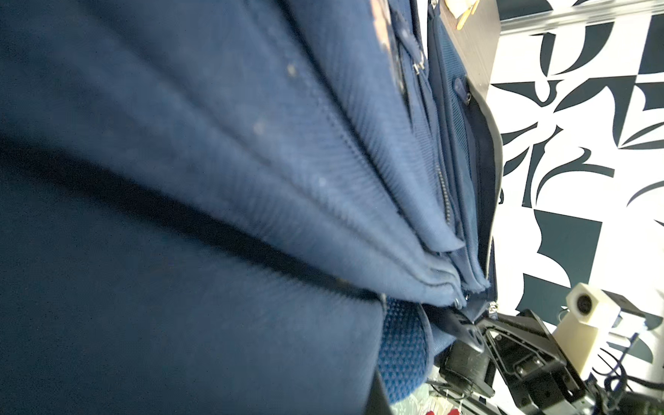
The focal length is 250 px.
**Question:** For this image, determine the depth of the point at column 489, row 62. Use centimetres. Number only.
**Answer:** 65

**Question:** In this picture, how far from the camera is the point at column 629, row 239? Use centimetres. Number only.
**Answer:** 56

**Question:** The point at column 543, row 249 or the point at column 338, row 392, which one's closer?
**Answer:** point at column 338, row 392

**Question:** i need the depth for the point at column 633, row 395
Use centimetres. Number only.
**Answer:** 26

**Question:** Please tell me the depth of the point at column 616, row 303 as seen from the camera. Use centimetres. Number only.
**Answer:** 24

